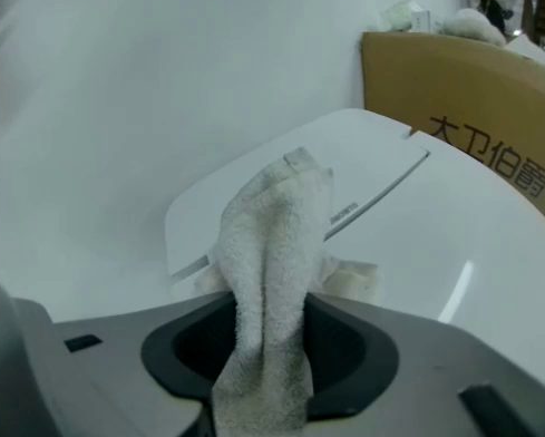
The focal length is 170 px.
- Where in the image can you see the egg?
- can't see any egg
- How far is pixel <340, 162> from where the picture was taken? Report lengths in inches.
- 7.6 inches
- closest to cam between pixel <369, 78> and the cloth located at <266, 287>?
- the cloth located at <266, 287>
- What depth would a depth sensor at the camera report for pixel <340, 227>? Report lengths in inches.
- 5.6 inches
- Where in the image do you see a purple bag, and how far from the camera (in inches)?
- not in the image
